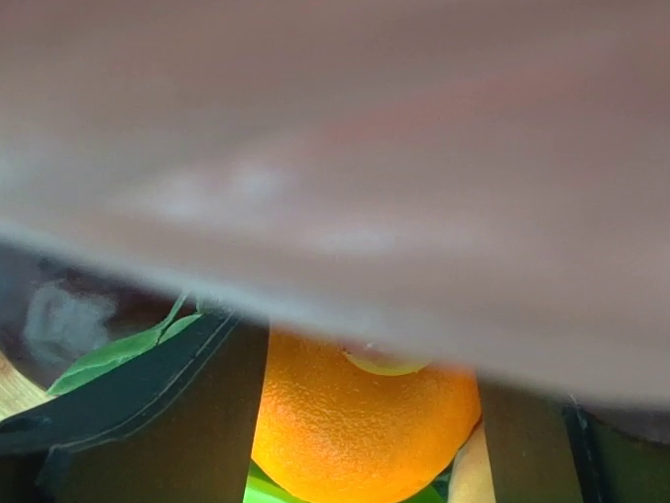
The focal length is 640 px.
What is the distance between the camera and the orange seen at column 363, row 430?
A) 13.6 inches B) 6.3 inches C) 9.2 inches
B)
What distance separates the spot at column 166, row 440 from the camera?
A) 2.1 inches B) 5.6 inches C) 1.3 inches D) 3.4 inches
D)
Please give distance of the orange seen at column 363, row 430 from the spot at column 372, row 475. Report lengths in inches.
0.5 inches
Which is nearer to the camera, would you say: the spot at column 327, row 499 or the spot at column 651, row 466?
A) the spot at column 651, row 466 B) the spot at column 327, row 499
A)
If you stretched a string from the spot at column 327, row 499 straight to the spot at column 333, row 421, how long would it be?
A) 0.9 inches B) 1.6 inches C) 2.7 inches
A)
